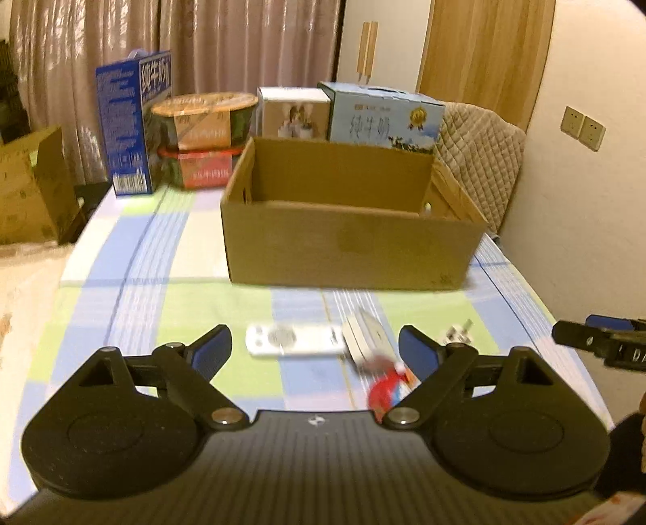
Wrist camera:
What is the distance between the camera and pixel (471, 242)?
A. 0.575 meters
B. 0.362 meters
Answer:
B
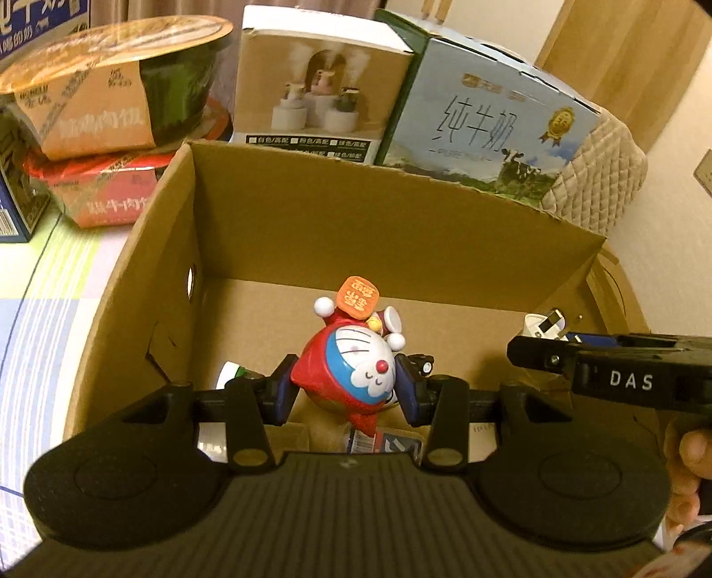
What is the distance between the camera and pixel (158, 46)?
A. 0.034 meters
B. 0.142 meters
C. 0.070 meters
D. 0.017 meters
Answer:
B
